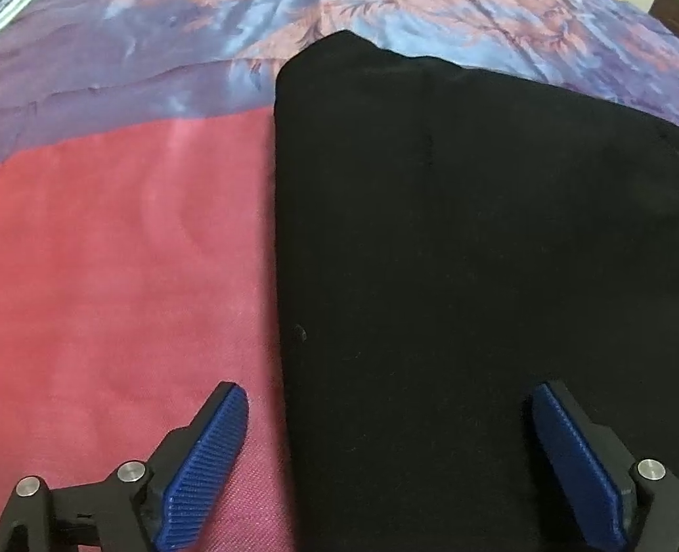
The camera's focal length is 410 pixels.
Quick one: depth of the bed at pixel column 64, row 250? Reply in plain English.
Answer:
Its depth is about 162mm.
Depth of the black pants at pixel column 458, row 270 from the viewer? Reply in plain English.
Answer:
125mm or so.
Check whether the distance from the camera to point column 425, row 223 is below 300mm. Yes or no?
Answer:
yes
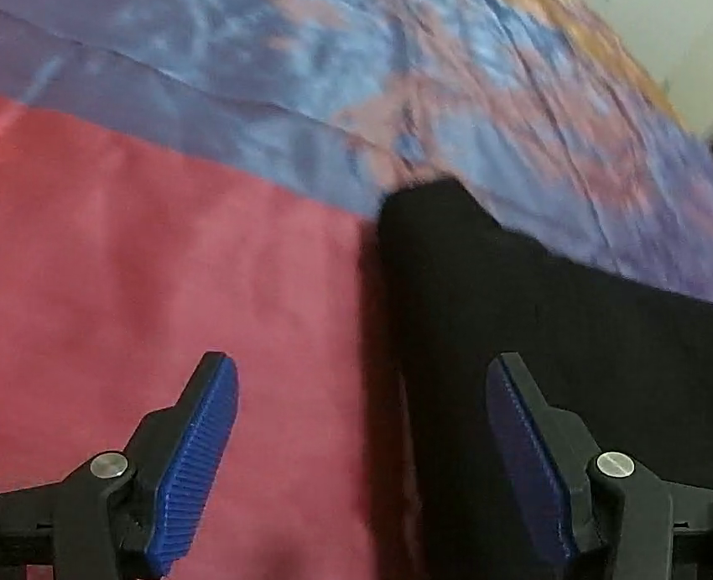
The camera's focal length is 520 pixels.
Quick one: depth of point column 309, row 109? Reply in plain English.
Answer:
Its depth is about 325mm.
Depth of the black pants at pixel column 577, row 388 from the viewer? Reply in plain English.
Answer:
219mm or so.
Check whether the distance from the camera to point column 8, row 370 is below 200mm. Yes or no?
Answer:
yes
